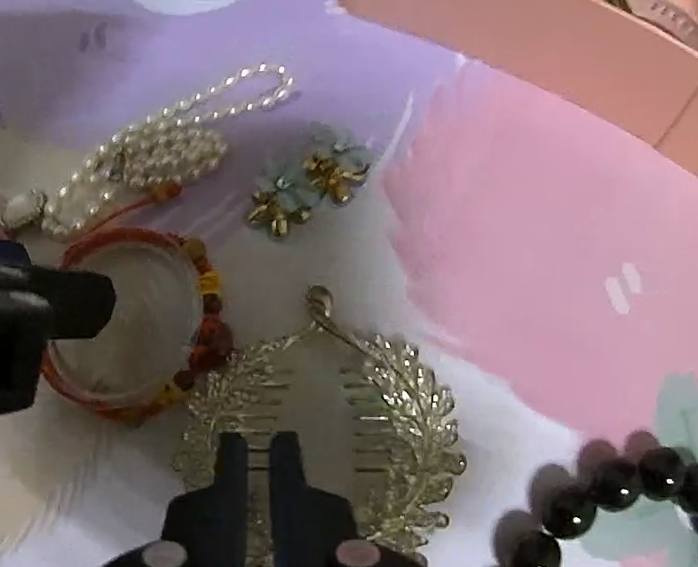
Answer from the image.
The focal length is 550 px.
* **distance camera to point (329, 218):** 16.2 centimeters.
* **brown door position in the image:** No brown door visible.
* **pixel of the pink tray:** (520, 6)
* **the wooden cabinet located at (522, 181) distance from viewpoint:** No wooden cabinet visible.
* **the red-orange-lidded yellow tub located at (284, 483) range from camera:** Not found.
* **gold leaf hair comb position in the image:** (400, 413)
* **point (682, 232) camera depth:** 16.0 centimeters.
